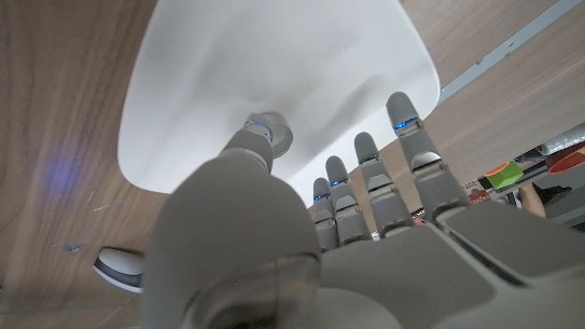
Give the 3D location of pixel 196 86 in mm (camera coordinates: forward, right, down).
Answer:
(156, -62, -45)

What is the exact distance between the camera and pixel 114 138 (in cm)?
18.4

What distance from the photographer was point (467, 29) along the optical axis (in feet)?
0.626

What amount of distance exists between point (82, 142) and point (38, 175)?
5.4 cm

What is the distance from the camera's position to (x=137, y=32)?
13.8 cm

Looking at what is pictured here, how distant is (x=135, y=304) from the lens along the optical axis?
1.636ft

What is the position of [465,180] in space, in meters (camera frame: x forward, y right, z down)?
(0.417, 0.301, 0.027)

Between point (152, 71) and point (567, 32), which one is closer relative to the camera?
point (152, 71)

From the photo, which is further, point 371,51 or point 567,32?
point 567,32

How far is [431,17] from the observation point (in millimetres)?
176

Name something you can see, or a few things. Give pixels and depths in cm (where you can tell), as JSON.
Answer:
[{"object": "plate", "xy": [214, 63], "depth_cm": 14.8}, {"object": "cap", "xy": [281, 138]}]

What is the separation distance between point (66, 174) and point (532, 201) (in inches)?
69.97

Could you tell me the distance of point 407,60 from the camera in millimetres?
174

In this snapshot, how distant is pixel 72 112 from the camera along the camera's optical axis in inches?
6.37

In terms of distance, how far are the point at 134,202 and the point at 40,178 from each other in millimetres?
71

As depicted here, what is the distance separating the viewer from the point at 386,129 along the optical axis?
0.734ft

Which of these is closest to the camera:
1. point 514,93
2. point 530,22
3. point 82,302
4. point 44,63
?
point 44,63

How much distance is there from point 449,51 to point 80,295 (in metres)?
0.599
